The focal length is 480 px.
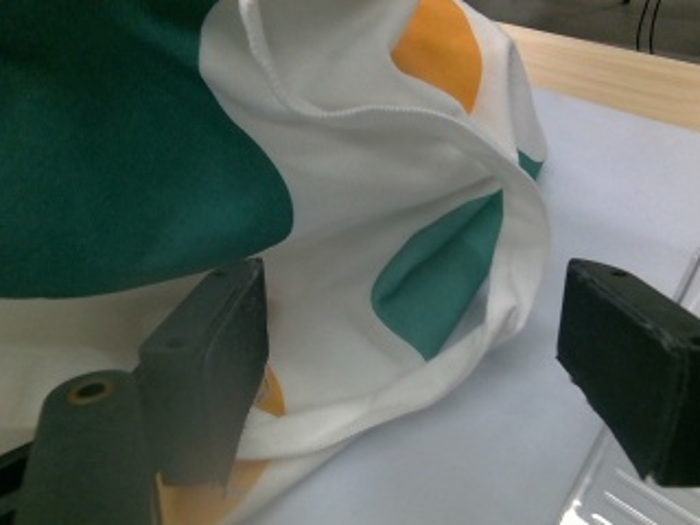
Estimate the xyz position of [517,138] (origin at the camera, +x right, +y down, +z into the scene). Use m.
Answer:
(0.088, -0.065, 0.244)

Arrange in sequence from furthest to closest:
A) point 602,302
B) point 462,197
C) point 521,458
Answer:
point 462,197 → point 521,458 → point 602,302

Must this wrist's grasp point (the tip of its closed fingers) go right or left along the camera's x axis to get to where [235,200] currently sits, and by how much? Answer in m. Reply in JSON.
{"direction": "left", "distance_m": 0.054}

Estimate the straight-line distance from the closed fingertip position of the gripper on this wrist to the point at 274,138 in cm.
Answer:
8.3

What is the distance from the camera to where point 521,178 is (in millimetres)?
178

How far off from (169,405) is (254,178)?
0.110 metres

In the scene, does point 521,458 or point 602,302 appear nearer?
point 602,302

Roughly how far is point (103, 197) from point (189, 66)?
0.154 ft

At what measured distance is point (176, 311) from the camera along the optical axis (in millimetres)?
81

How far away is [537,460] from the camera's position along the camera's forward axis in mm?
189

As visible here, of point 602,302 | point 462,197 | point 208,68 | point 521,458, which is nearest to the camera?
point 602,302

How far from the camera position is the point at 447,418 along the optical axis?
206 mm

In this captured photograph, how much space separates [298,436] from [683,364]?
0.155m

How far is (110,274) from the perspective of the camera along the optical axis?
0.501 feet

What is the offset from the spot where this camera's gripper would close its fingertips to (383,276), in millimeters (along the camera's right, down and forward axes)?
(1, 0, 105)

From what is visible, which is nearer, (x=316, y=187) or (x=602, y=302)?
(x=602, y=302)

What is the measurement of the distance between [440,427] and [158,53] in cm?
17.5

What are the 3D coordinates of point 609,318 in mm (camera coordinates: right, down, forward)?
(46, 10, 81)

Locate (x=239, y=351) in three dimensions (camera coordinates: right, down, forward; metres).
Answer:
(-0.019, 0.016, 0.085)

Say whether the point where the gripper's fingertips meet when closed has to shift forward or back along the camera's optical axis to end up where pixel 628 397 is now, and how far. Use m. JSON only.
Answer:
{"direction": "back", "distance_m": 0.035}

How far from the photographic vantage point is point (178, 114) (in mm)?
150

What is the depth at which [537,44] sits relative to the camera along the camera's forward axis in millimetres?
393

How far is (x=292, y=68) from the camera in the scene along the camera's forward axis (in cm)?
15.7

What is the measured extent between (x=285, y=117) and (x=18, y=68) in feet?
0.236

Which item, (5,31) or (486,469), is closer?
(5,31)

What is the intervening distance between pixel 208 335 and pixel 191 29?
0.110m

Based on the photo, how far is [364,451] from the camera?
0.205 meters
